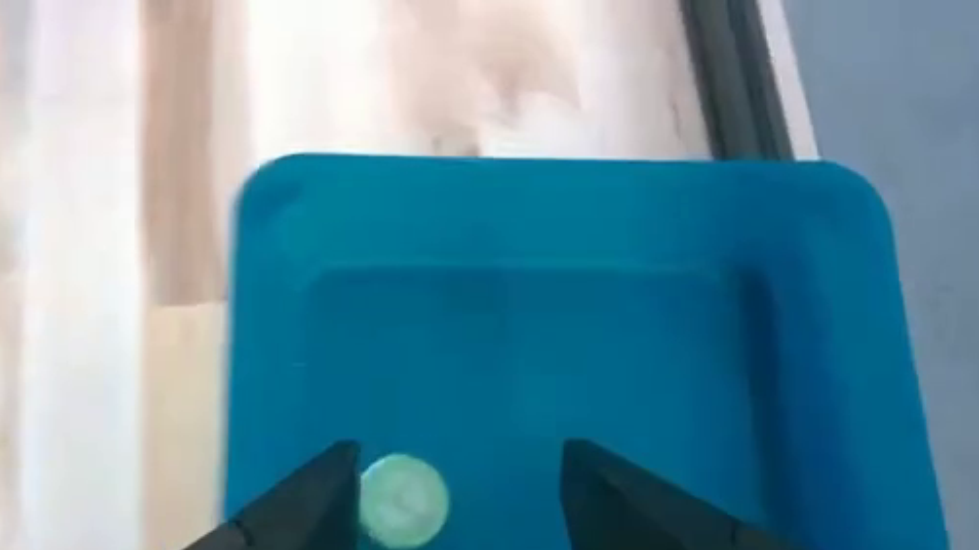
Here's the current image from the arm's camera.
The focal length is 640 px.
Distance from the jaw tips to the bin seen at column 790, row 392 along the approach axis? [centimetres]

10.3cm.

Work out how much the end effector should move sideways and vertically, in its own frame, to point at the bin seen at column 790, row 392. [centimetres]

Right by 12.3cm, down by 3.3cm.

